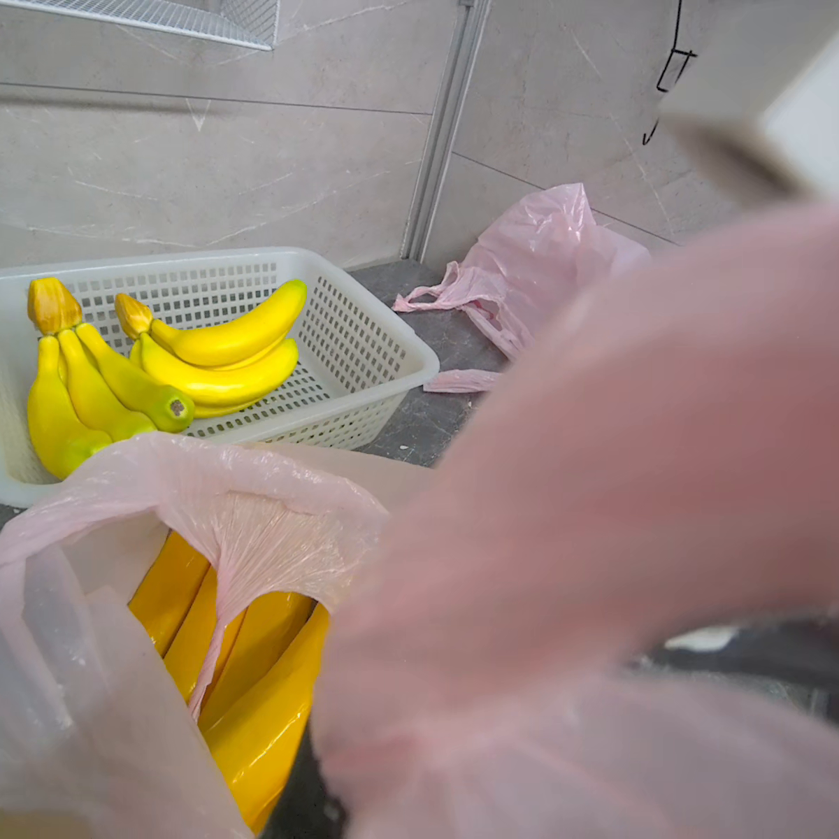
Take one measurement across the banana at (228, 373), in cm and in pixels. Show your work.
Real size ~ 13.1 cm
Edges: (144, 370), (289, 376)
Apparent size = sqrt((289 - 144)**2 + (376 - 370)**2) = 145 px
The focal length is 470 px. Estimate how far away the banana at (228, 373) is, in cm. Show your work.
Distance from the camera = focal length * real size / apparent size = 470 * 13.1 / 145 = 42.5 cm
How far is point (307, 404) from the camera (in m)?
0.510
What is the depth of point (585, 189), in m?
0.712
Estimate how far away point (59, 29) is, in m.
0.432
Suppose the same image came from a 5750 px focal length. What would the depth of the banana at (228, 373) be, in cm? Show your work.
Distance from the camera = focal length * real size / apparent size = 5750 * 13.1 / 145 = 519.5 cm
